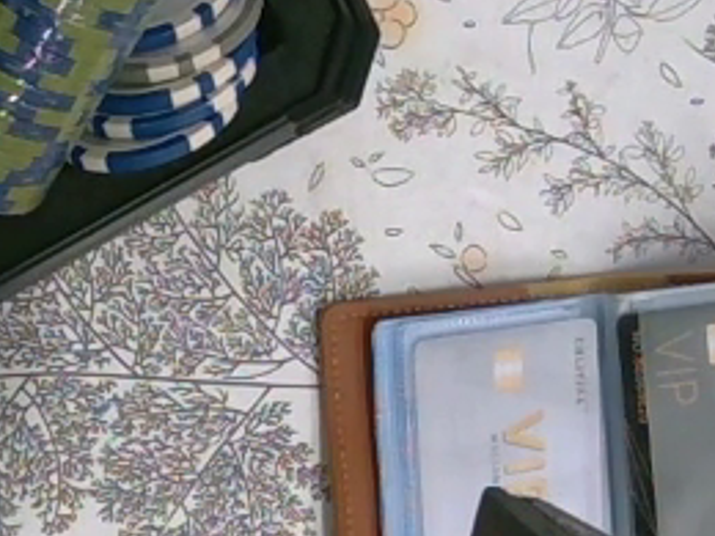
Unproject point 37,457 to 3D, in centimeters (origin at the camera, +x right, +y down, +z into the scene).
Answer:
(-7.7, 4.6, 27.5)

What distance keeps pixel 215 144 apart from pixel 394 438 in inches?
4.28

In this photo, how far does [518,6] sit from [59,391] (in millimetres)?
156

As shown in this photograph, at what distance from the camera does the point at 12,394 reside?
27.2cm

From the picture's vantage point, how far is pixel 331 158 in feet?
1.000

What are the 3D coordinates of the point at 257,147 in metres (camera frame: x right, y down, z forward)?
(-0.021, -0.024, 0.239)

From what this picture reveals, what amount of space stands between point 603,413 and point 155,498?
123mm

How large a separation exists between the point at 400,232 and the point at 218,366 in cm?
5.9

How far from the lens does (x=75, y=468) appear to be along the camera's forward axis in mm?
279

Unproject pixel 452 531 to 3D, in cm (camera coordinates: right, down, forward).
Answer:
(2.4, 7.0, 31.7)

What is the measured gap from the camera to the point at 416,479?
0.314 metres

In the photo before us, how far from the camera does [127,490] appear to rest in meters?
0.285

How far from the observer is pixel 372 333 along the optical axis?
307mm

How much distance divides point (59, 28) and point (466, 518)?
0.583ft

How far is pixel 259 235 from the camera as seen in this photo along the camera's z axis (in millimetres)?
297

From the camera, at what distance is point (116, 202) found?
8.93 inches

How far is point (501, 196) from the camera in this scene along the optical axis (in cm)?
32.6

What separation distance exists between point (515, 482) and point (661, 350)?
0.170ft
